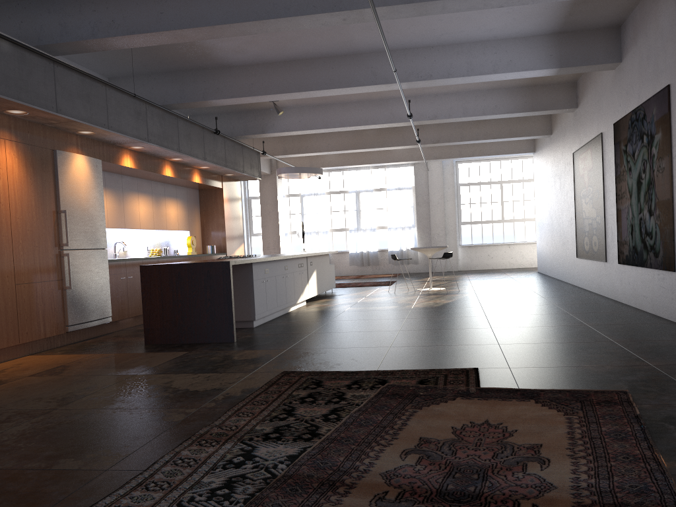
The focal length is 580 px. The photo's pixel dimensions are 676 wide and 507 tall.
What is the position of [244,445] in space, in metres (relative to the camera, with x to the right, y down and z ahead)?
(-0.64, 0.97, 3.14)

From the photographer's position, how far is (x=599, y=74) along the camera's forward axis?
31.2 ft

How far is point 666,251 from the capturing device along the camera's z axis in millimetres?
6891

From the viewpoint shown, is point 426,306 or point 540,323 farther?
point 426,306

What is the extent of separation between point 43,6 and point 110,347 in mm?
3915

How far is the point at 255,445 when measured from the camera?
314cm

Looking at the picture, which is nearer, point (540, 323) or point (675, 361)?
point (675, 361)

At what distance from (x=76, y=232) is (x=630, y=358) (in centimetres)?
658

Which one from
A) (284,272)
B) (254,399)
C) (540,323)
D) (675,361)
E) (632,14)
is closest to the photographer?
(254,399)

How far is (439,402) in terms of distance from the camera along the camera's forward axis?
380 cm

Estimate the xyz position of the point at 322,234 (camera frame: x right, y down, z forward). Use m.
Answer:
(-1.43, -1.14, 20.61)

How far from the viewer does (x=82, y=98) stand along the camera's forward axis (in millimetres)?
7060

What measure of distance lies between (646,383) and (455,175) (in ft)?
54.1

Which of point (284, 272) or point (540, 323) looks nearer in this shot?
point (540, 323)

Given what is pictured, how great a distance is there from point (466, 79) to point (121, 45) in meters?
4.81

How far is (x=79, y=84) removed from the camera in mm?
7007

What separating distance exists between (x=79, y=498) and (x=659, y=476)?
8.33ft

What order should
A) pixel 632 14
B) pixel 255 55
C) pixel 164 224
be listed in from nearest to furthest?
pixel 632 14 < pixel 255 55 < pixel 164 224

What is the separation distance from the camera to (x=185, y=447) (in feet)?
10.3

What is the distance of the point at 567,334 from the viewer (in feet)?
20.6

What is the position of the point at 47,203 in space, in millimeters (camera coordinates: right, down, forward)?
(-3820, -759, 7086)

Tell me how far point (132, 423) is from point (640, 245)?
22.1ft

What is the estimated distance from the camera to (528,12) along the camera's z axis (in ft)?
24.8
